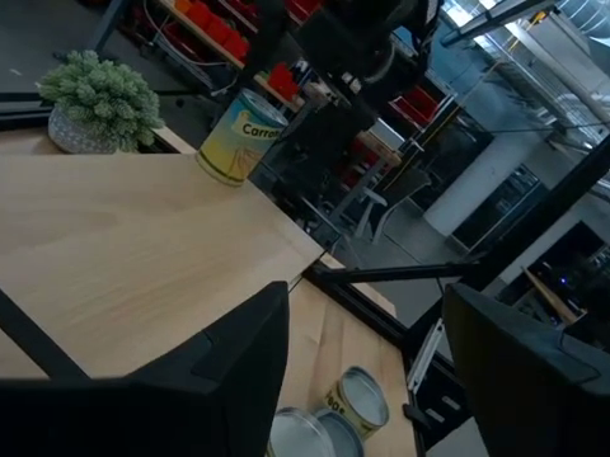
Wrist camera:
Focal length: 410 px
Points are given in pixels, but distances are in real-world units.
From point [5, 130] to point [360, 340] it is 0.62 metres.
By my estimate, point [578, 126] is 3.88 metres from the camera.
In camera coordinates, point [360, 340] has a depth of 0.75 metres.
